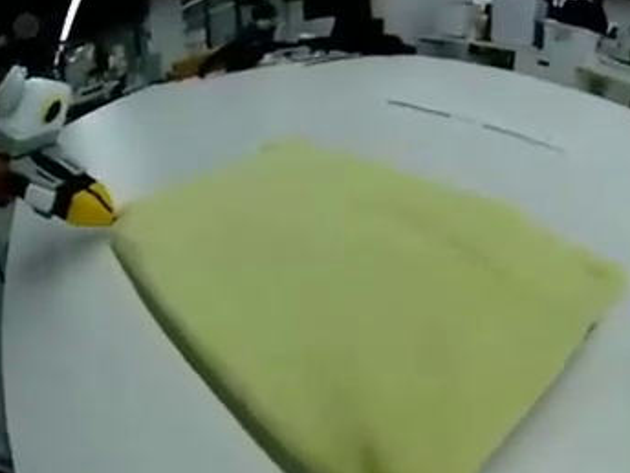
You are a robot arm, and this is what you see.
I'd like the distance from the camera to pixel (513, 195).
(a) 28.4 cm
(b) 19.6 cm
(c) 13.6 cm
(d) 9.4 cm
(a)
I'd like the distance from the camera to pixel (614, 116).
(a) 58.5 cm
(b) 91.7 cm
(a)
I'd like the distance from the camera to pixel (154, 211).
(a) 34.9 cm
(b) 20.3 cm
(a)
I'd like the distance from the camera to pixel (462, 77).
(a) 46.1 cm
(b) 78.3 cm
(b)
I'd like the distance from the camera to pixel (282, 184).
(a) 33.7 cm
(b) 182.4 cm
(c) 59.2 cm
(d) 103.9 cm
(a)
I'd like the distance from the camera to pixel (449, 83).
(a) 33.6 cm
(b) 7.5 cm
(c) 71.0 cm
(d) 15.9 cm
(c)
